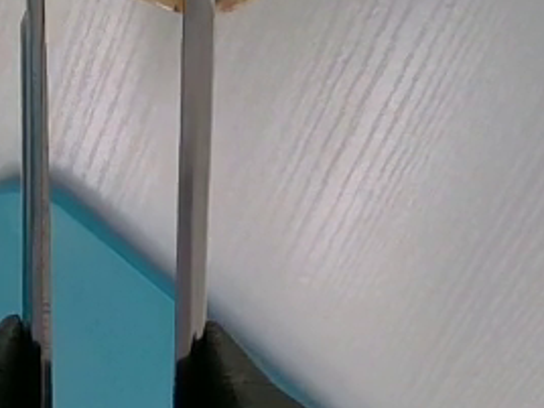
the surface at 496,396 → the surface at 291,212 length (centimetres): 10.5
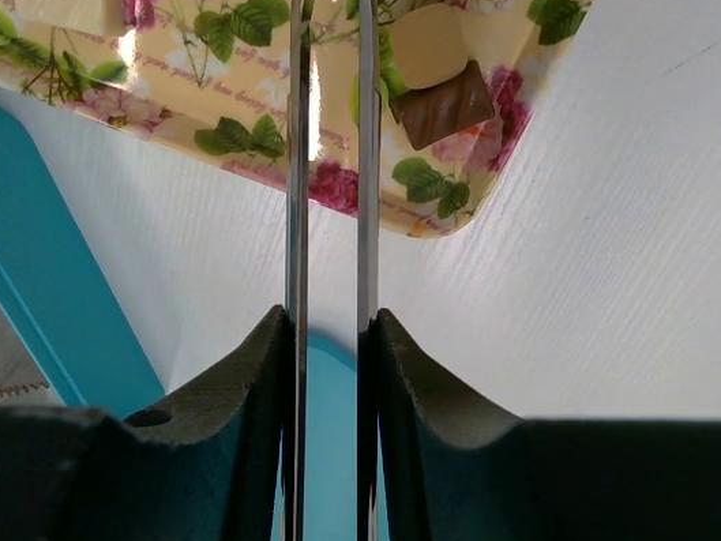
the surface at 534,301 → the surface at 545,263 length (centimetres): 2.0
